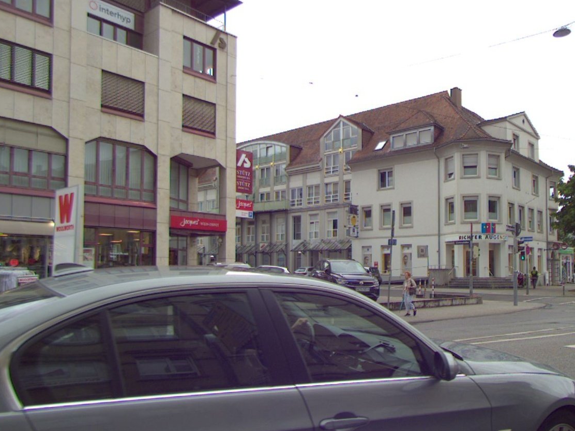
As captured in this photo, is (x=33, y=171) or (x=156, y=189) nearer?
(x=33, y=171)

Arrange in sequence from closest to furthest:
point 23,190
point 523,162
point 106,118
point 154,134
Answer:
point 23,190, point 106,118, point 154,134, point 523,162

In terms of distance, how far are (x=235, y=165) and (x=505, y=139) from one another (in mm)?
22458

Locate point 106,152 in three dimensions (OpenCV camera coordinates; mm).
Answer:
(-8443, -2833, 25006)

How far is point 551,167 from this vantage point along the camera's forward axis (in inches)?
1966

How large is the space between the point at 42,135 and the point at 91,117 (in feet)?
7.46

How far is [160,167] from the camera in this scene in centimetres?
2636

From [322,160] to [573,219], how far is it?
2460 cm

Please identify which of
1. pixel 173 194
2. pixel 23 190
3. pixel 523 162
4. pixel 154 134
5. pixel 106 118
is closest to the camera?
pixel 23 190

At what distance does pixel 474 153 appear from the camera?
39226mm

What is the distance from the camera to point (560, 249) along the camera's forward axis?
5889 cm

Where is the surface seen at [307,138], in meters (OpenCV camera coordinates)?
(2.32, -8.12, 57.10)

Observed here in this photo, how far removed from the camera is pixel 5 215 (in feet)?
69.9

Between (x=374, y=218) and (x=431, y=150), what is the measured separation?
25.8ft

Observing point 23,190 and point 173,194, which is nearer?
point 23,190

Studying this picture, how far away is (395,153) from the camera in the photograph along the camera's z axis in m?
44.5

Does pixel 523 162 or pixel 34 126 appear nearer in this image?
pixel 34 126

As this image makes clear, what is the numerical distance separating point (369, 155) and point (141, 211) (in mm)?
25641

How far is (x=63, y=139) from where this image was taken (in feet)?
76.6

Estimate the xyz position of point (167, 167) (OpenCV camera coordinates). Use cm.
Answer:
(-603, -229, 2668)

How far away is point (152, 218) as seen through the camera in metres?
25.9

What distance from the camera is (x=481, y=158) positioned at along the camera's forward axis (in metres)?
38.8

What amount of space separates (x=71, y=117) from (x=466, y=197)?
106ft
